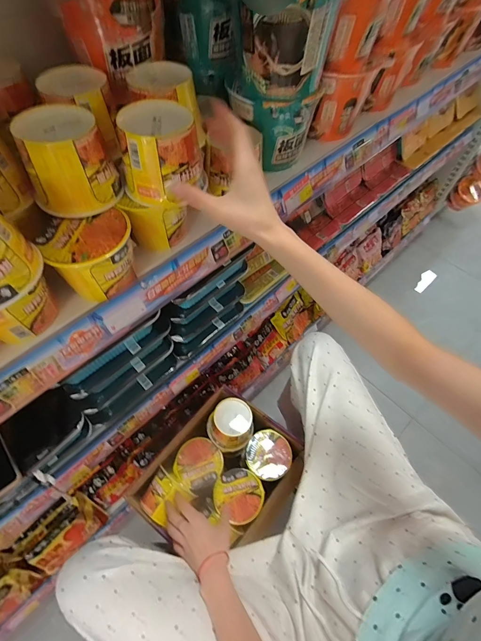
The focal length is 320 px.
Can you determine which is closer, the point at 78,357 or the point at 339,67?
the point at 78,357

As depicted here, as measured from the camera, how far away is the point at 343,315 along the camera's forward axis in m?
0.368

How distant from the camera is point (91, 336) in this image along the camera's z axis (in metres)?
0.381

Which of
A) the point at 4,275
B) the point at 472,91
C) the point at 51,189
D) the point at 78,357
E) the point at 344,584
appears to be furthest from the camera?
the point at 472,91

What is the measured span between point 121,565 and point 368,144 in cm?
83.7

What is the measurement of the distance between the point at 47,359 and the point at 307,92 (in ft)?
1.585

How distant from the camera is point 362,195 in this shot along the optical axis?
92.2 centimetres

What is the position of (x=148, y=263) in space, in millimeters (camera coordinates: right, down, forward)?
(-126, -78, 434)

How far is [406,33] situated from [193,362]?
72.9cm

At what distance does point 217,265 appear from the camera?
47.9cm

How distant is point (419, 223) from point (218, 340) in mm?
1377

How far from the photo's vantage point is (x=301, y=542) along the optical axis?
1.671ft

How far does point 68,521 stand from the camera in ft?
2.429

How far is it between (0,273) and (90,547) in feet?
1.479

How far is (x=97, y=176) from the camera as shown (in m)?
0.338

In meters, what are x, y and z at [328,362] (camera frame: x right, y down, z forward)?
(0.179, 0.085, 0.641)

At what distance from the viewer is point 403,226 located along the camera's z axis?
4.675 ft

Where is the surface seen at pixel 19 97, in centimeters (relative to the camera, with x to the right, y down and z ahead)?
(-27.0, -27.2, 38.6)

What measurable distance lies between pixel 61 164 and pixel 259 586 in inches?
23.67

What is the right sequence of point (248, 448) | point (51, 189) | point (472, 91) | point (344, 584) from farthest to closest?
point (472, 91) → point (248, 448) → point (344, 584) → point (51, 189)

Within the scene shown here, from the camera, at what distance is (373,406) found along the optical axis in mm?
585

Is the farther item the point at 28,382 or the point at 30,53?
the point at 30,53
